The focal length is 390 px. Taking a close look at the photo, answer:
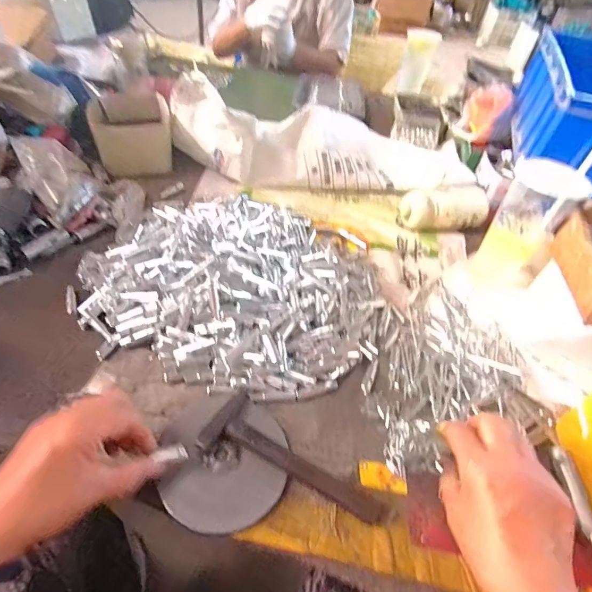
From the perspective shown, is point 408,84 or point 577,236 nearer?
point 577,236

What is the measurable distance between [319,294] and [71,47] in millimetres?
942

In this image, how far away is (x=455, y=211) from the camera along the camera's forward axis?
677 mm

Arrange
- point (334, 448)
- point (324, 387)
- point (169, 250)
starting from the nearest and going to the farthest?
1. point (334, 448)
2. point (324, 387)
3. point (169, 250)

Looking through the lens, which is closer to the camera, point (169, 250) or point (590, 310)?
point (590, 310)

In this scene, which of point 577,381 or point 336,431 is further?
point 577,381

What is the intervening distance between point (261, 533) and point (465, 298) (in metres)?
0.43

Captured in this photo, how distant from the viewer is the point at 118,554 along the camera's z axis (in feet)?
1.44

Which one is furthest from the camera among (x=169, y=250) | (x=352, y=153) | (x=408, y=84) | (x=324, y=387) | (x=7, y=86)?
(x=408, y=84)

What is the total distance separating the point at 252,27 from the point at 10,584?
1371mm

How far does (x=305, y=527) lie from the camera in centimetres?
35.3

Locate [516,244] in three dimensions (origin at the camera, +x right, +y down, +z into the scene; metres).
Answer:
(0.312, -0.074, 0.569)

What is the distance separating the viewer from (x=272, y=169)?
0.73 m

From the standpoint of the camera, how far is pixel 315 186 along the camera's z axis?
748 mm

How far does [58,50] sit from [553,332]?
1157 millimetres

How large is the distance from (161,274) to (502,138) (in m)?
0.75

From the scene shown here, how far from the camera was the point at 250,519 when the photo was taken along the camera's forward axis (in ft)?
1.14

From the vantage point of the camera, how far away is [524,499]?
11.90 inches

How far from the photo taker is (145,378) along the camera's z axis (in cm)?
43.9

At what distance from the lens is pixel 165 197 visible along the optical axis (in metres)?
0.69

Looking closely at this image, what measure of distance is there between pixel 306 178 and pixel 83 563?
0.66m

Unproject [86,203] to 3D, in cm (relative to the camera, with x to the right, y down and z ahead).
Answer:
(-33.6, -14.9, 59.4)

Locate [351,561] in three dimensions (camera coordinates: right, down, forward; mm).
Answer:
(46, 222, 338)
